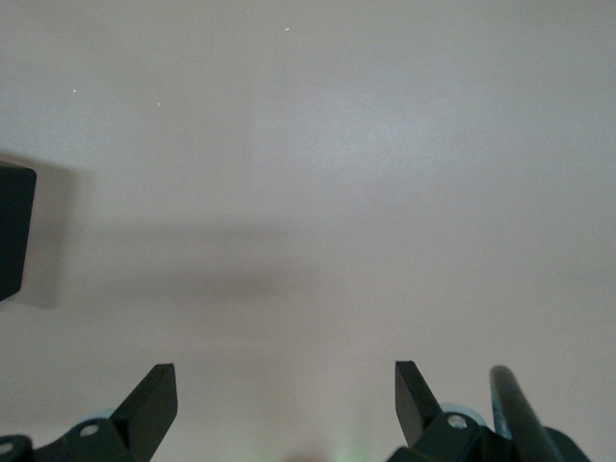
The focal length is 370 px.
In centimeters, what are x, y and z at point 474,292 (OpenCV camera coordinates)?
(29.3, 10.7, 66.4)

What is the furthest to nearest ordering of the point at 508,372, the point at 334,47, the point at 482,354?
the point at 482,354 > the point at 334,47 > the point at 508,372

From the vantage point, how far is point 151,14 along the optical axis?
0.588 meters

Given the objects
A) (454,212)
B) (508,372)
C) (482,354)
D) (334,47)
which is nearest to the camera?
(508,372)

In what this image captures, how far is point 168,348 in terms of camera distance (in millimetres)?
674

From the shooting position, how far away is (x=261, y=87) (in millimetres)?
607

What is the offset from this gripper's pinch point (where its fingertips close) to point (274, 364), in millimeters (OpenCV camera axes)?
(-55, 182, 518)

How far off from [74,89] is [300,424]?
710mm

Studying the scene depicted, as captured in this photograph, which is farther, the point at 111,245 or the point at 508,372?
the point at 111,245

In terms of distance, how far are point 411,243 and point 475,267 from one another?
125 millimetres

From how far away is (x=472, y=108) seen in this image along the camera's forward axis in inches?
24.20

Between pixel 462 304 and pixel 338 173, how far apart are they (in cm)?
32.4

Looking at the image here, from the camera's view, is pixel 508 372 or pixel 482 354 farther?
pixel 482 354

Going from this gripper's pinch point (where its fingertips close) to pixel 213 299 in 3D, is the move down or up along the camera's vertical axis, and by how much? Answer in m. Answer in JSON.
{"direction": "down", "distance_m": 0.060}

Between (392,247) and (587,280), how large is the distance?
36.0 centimetres

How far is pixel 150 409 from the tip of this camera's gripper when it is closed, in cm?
5.8

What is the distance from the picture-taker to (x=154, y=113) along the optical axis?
61.2 cm

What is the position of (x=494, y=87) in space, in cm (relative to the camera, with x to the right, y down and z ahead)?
(30.3, -24.0, 61.0)

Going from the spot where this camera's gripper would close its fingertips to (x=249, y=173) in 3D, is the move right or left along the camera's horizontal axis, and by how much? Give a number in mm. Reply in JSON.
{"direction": "left", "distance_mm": 91}

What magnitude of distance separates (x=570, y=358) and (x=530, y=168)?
36.3 cm

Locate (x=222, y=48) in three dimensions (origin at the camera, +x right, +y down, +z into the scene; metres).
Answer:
(-0.141, -0.297, 0.597)

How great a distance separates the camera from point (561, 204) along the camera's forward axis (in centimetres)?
64.0

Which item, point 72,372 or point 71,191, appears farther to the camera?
point 72,372

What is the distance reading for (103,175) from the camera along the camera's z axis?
0.626 metres

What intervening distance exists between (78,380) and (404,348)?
1.984 feet

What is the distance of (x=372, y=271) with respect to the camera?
657 millimetres

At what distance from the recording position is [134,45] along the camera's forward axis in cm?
59.5
